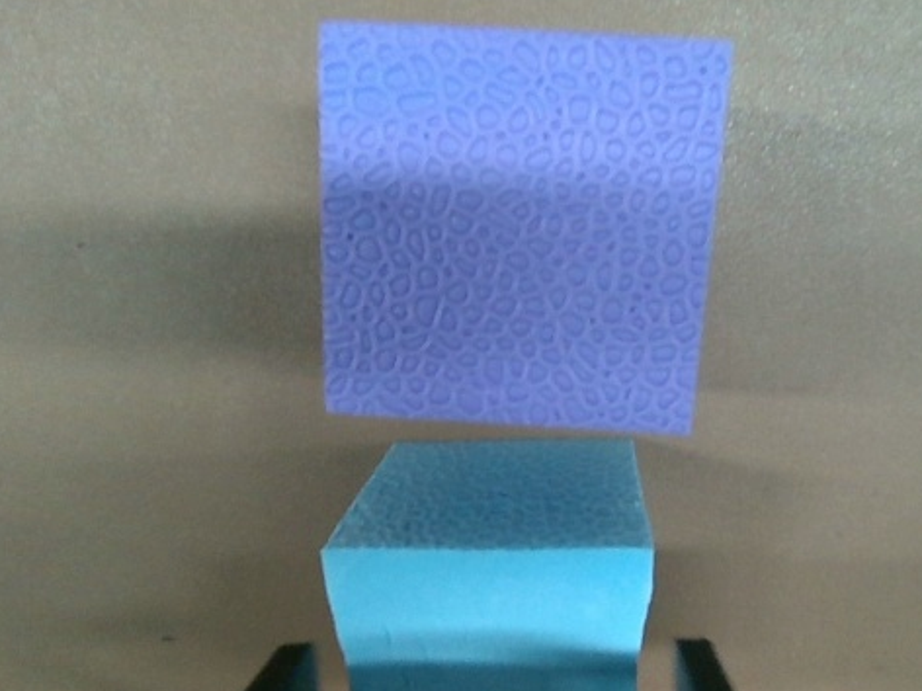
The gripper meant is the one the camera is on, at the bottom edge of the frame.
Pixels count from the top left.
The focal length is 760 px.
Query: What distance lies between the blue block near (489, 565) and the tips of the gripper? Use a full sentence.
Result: The distance separating the blue block near (489, 565) from the fingertips is 5.1 centimeters.
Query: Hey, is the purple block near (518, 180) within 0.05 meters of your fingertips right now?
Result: No.
